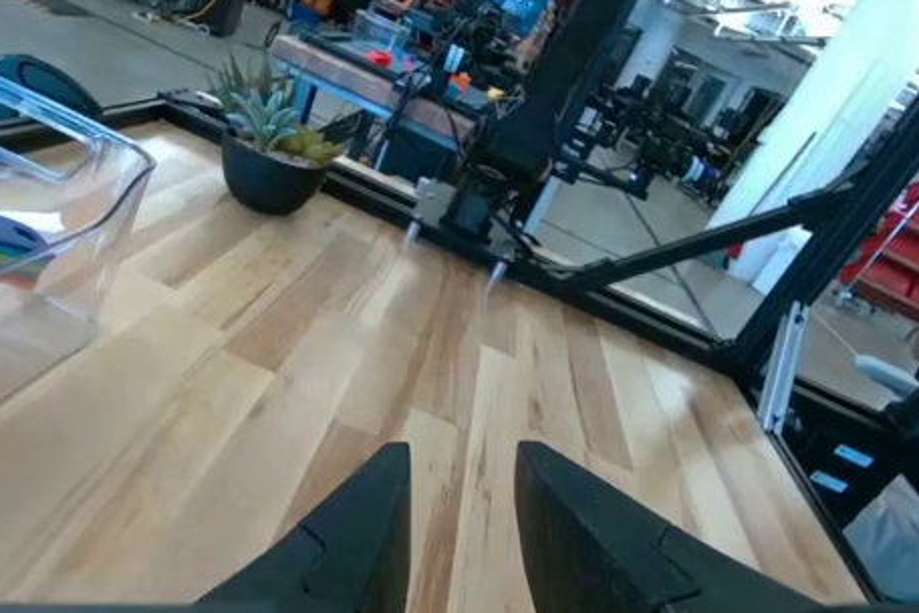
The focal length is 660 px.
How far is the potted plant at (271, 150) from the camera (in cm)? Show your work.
Real size: about 13.0 cm
Edge pixels: (219, 85), (307, 196)
Size in pixels = sqrt((307 - 219)^2 + (196 - 85)^2) = 142 px
Distance from the camera = focal length * real size / size in pixels = 660 * 13.0 / 142 = 60.4 cm
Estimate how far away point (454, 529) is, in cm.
36.0
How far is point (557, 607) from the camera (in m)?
0.086
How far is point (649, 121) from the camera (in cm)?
384.4
